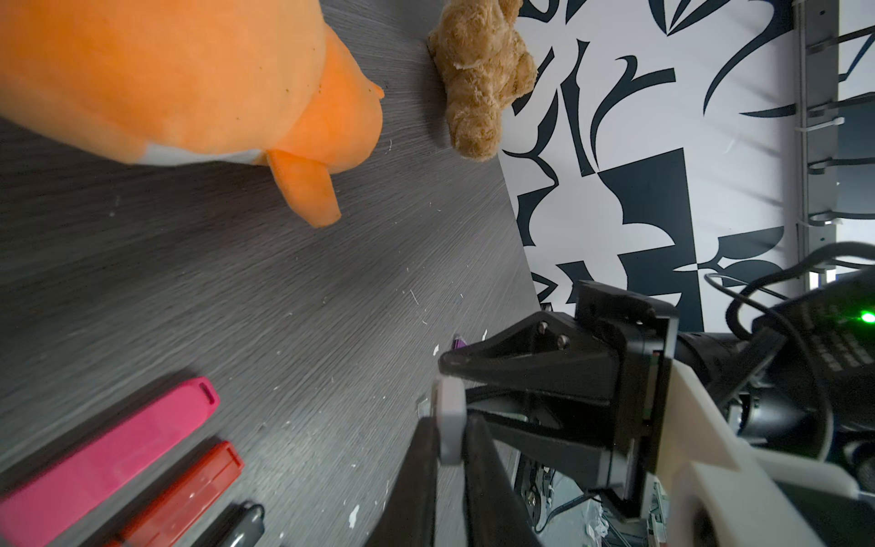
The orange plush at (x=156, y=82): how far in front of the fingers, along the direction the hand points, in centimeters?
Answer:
2.8
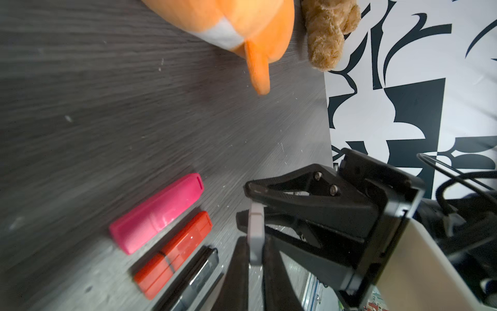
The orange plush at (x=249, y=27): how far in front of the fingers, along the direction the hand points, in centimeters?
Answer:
4.8
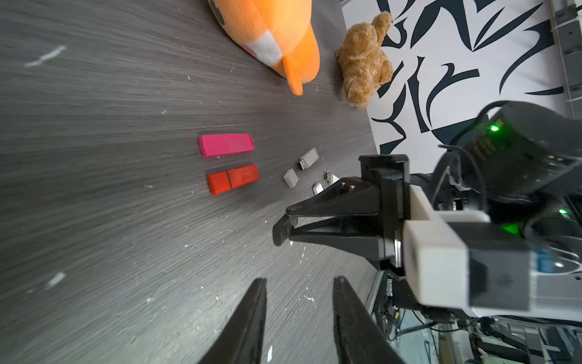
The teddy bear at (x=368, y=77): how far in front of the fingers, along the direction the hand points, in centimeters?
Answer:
40.8
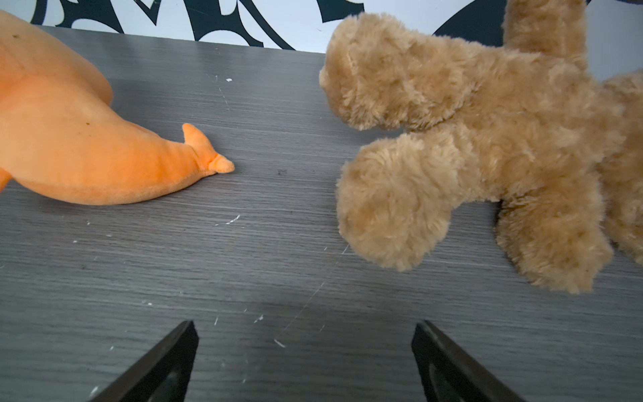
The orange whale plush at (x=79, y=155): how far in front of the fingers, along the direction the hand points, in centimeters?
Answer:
7.5
